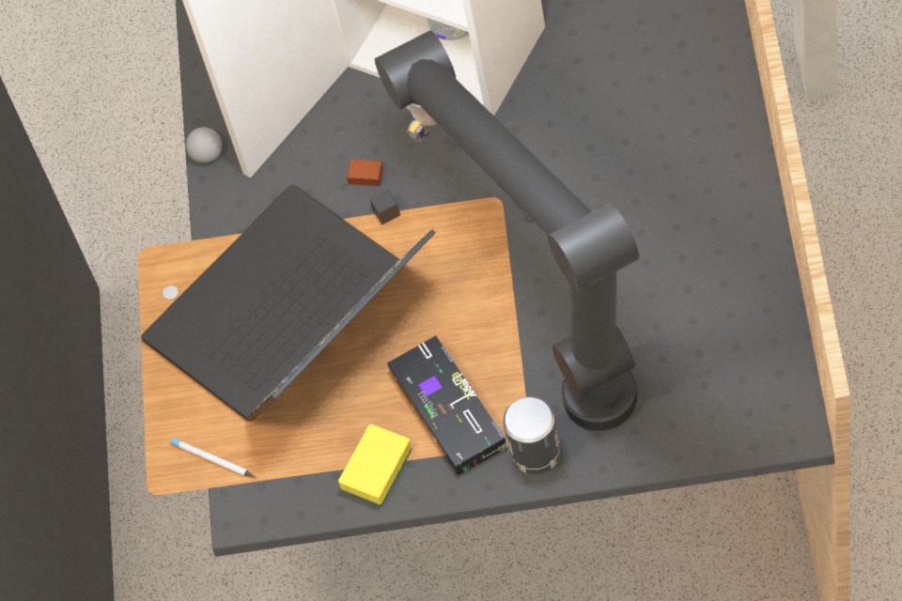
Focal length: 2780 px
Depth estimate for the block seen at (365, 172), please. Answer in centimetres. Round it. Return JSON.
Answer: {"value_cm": 430}
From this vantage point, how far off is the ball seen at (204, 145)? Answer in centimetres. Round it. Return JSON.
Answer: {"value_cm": 433}
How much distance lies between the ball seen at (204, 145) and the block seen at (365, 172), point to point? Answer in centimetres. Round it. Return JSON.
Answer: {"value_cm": 26}
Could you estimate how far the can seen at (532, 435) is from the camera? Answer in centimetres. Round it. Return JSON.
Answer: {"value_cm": 394}
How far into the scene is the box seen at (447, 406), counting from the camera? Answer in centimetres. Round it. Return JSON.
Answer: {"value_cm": 407}
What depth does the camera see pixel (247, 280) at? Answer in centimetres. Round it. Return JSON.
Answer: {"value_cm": 424}
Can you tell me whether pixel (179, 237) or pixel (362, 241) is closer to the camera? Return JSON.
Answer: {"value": "pixel (362, 241)"}
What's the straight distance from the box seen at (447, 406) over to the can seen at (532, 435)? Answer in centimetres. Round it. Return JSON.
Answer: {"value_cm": 18}
